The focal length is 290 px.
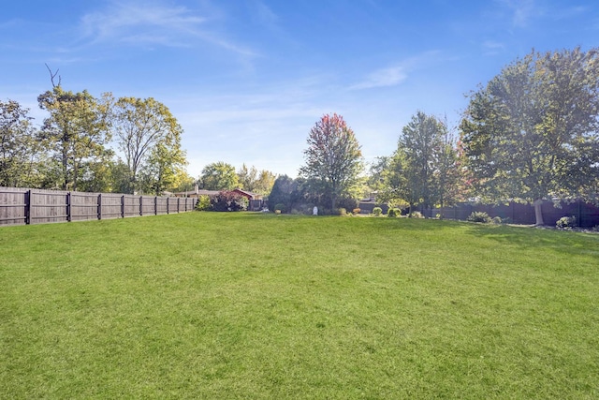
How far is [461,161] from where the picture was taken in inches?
807

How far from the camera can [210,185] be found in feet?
243

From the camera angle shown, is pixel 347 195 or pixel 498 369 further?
pixel 347 195

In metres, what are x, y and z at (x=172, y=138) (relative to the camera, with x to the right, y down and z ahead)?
(-16.98, -8.27, 38.94)

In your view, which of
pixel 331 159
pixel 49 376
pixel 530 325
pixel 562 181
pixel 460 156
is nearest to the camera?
pixel 49 376

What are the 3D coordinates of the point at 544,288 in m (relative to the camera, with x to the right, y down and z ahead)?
(4.32, 1.57, 5.14)

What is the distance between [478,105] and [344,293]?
18657 millimetres

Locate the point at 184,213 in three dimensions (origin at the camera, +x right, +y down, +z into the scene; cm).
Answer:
(-1037, 119, 2631)

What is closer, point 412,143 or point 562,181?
point 562,181

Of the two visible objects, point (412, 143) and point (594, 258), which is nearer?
point (594, 258)

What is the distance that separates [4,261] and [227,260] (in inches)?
180

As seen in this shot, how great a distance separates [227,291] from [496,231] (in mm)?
11480

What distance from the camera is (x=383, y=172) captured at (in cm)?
2362

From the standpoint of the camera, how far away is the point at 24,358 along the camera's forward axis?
2.96 meters

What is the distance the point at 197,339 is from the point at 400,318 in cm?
261

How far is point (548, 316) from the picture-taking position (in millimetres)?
4043

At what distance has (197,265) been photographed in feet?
21.5

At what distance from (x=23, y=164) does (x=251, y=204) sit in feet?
75.2

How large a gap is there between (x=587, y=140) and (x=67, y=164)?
42.4 meters

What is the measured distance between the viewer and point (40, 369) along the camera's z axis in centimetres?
280

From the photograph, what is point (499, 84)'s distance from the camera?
17688 mm

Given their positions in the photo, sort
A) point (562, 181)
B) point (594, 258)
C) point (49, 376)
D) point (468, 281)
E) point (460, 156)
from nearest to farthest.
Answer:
point (49, 376) → point (468, 281) → point (594, 258) → point (562, 181) → point (460, 156)

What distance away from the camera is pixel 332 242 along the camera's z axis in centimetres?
995
